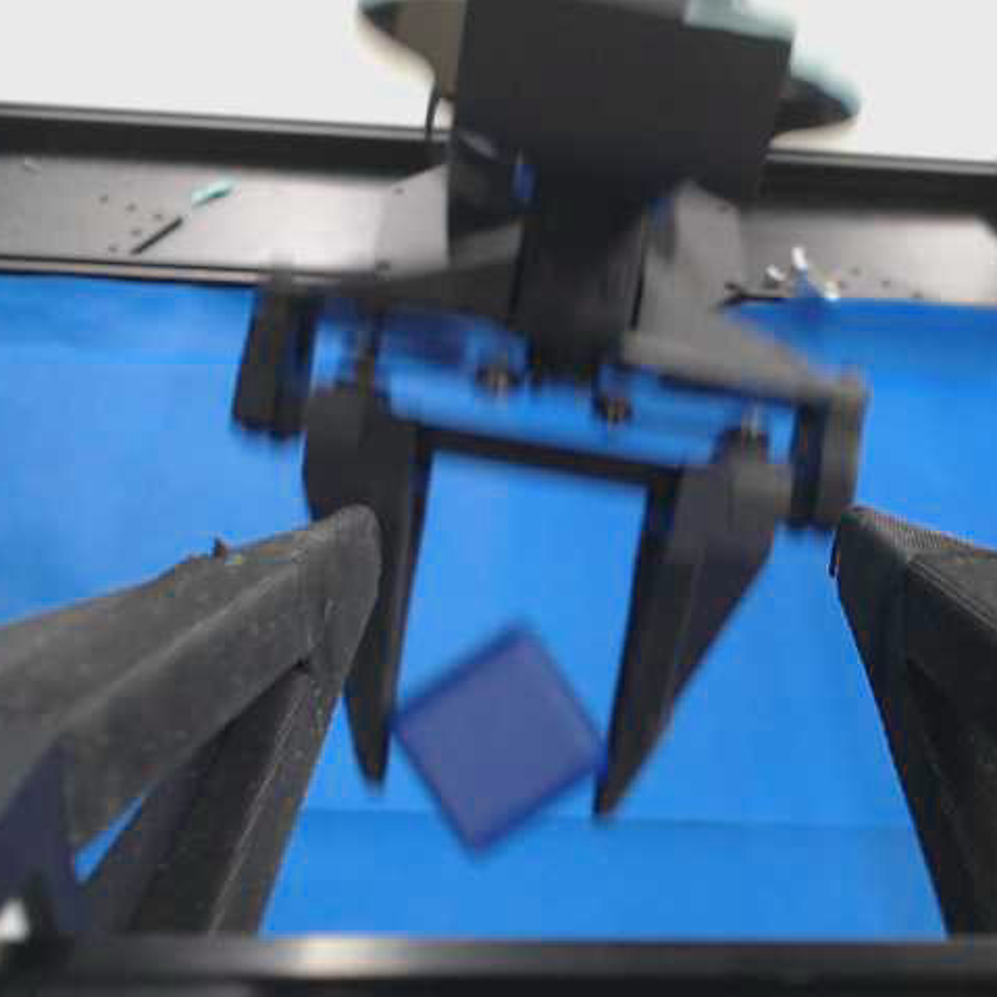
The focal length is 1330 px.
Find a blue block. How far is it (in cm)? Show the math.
Pixel: (498, 737)
Endpoints: (427, 785), (571, 689)
Size in the image = √((571 − 427)² + (785 − 689)²) = 173 px
Actual size ≈ 3.2 cm
Distance = focal length × actual size / size in the image = 1330 × 3.2 / 173 = 24.6 cm
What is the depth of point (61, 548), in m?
0.542
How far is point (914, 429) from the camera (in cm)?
63.2
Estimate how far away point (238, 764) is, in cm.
13.6
